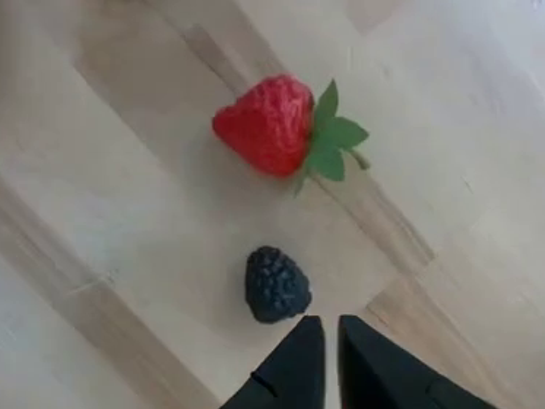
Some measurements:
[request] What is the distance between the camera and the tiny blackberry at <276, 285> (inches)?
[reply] 6.4 in or so.
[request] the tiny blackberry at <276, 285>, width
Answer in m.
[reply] Looks like 0.021 m.
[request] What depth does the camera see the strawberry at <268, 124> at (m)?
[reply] About 0.148 m from the camera.
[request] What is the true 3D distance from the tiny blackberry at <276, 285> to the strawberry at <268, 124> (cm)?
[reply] Around 5.3 cm, point to point.
